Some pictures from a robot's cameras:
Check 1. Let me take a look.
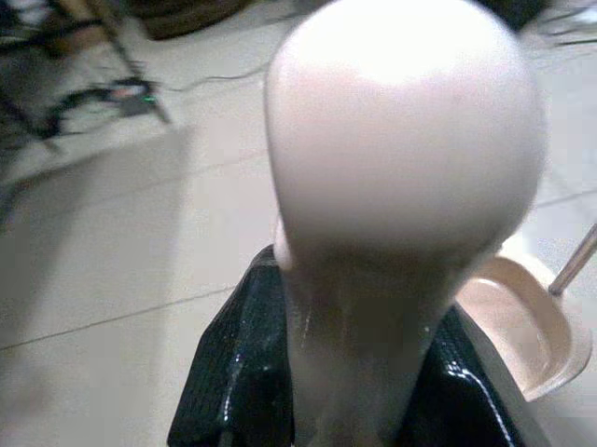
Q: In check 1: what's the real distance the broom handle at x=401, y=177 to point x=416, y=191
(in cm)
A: From the broom handle at x=401, y=177 to point x=416, y=191 it is 0.3 cm.
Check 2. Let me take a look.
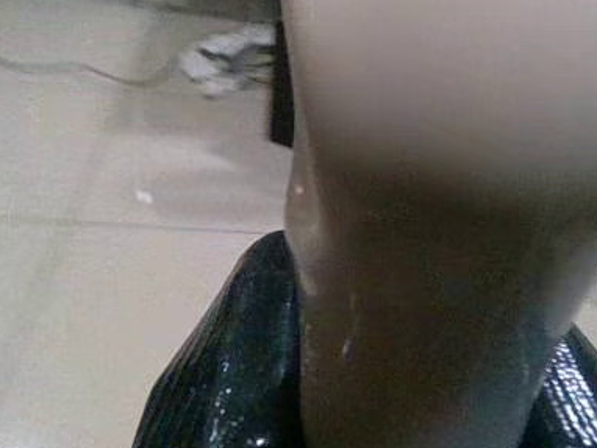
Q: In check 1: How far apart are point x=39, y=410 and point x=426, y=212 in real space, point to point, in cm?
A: The straight-line distance between point x=39, y=410 and point x=426, y=212 is 103.9 cm.
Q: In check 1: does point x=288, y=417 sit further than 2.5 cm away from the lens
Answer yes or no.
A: Yes
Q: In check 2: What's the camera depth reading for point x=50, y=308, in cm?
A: Looking through the camera, point x=50, y=308 is about 92.2 cm away.
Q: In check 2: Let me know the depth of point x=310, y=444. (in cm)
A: The estimated depth of point x=310, y=444 from the camera is 6.0 cm.
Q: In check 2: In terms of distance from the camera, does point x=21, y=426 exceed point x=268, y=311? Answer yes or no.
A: Yes
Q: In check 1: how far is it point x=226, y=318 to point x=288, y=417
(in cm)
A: The vector from point x=226, y=318 to point x=288, y=417 has a length of 1.9 cm.
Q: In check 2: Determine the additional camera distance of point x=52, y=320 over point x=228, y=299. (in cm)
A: The offset in depth of point x=52, y=320 relative to point x=228, y=299 is 83.6 cm.
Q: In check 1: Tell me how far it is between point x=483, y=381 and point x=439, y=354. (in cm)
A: Going straight from point x=483, y=381 to point x=439, y=354 covers 0.7 cm.
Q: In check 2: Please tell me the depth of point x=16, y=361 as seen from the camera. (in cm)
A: From where the picture was taken, point x=16, y=361 is about 86.0 cm away.
